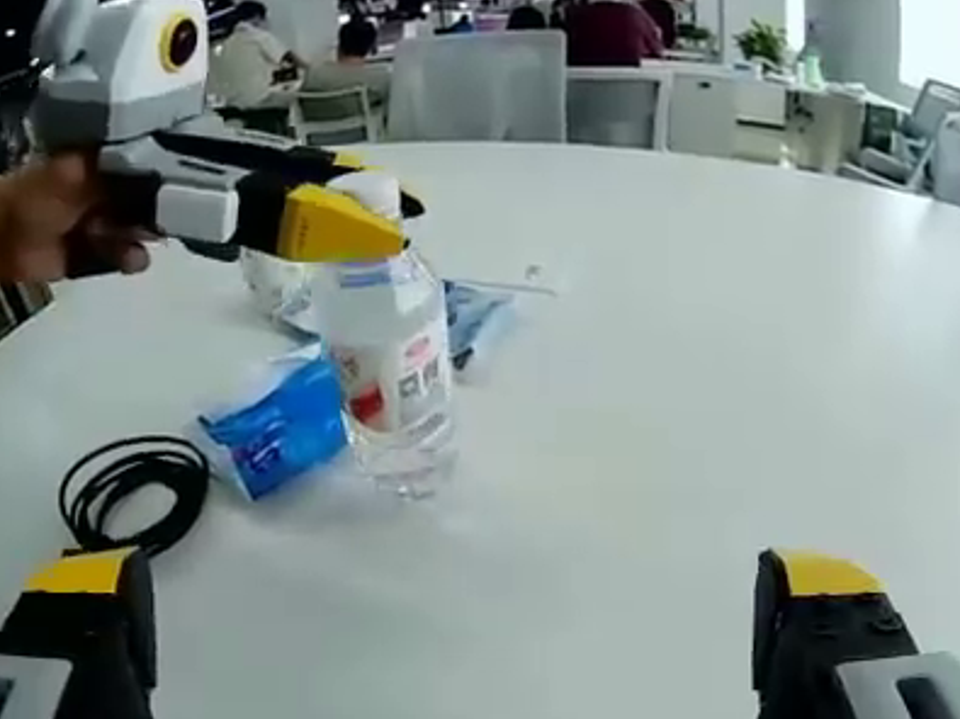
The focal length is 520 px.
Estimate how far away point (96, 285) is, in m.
0.704
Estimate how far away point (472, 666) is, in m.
0.215
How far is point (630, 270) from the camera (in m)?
0.531
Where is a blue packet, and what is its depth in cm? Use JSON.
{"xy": [273, 428], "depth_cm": 33.3}
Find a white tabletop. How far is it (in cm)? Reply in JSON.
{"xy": [715, 394], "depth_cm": 35.3}
